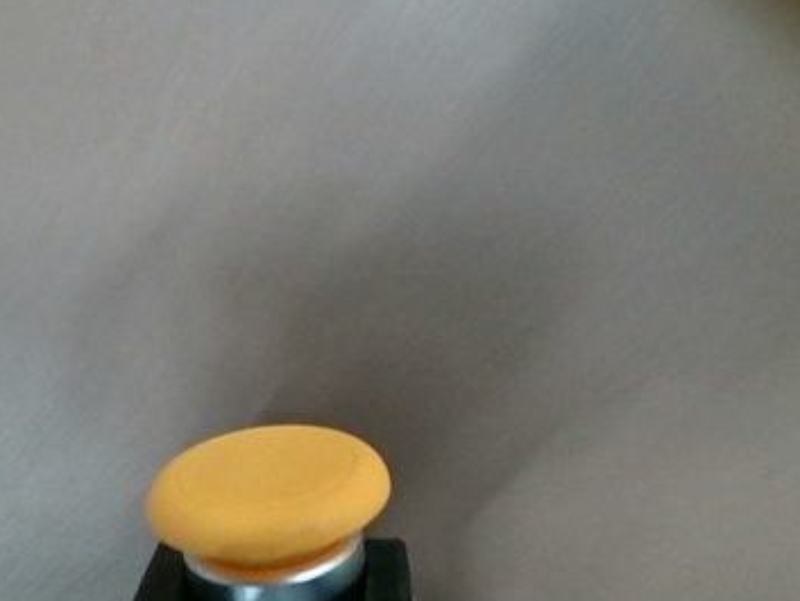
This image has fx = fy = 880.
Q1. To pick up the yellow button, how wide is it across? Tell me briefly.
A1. 0.037m, roughly.

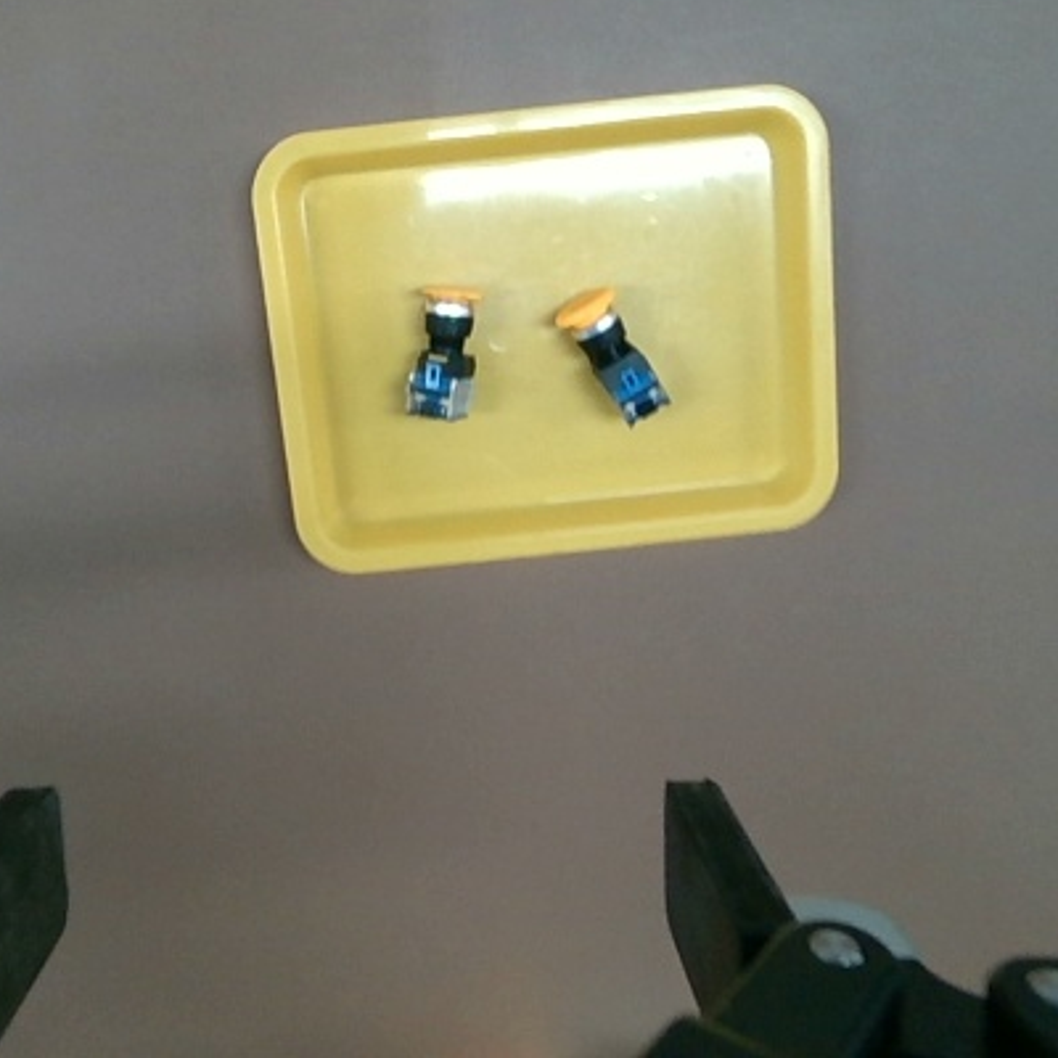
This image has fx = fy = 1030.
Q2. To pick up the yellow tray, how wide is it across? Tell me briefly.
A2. 0.334m, roughly.

